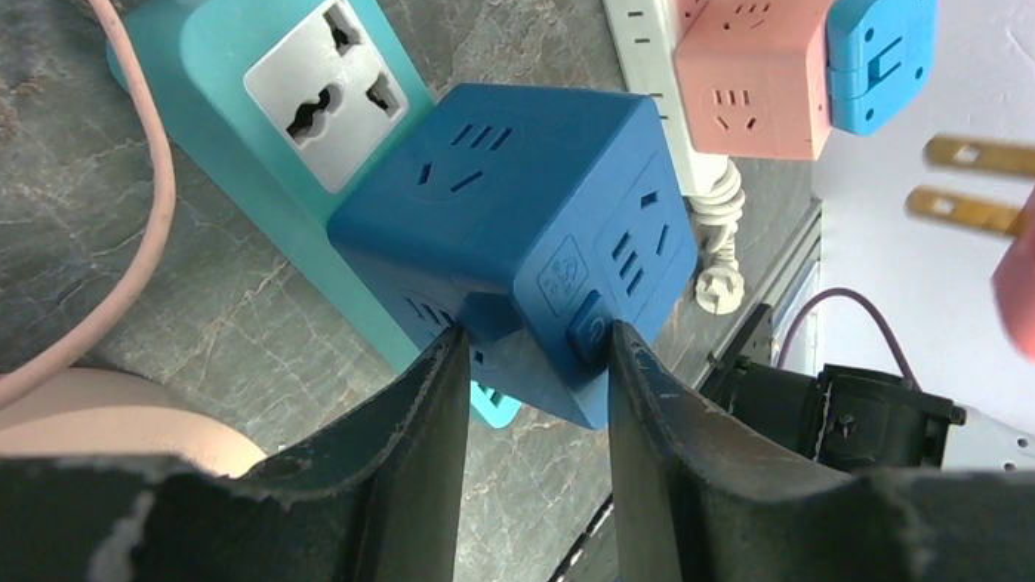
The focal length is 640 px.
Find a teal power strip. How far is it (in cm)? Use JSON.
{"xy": [222, 40], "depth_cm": 12.5}
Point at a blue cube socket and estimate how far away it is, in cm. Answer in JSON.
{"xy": [524, 213], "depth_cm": 12.6}
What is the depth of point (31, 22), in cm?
12.4
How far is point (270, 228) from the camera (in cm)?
15.9
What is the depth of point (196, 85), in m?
0.122
